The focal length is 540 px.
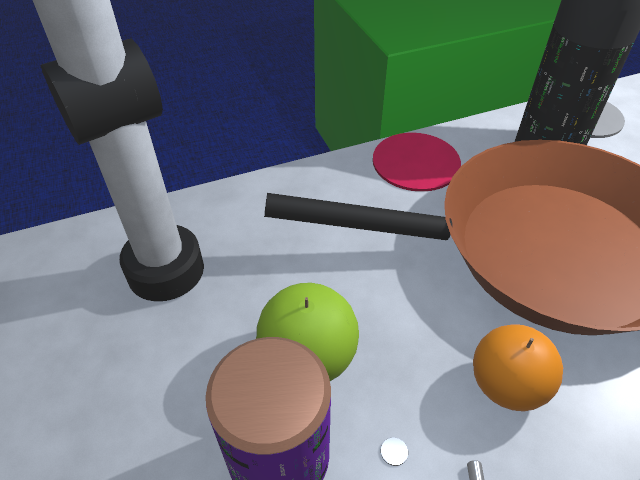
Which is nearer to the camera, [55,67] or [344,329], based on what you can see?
[55,67]

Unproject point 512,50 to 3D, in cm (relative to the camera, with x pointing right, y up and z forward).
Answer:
(55.2, 54.3, 153.4)

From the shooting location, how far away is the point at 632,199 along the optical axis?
551 mm

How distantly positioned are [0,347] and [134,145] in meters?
0.23

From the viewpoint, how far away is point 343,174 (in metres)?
0.61

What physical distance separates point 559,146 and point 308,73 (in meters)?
2.00

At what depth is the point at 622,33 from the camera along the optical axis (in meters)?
0.49

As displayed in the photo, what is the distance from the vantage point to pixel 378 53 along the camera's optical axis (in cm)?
143.5

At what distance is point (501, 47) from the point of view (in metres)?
1.51

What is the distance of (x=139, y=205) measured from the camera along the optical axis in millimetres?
417

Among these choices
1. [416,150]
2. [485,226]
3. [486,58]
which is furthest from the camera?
[486,58]

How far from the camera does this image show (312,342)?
15.09 inches

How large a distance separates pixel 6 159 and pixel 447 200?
202.6 centimetres

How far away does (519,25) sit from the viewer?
149.4cm

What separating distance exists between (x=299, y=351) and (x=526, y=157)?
37.6 cm

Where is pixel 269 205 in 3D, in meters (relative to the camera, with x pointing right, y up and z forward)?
(-0.044, 0.030, 0.471)

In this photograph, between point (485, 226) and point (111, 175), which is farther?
point (485, 226)
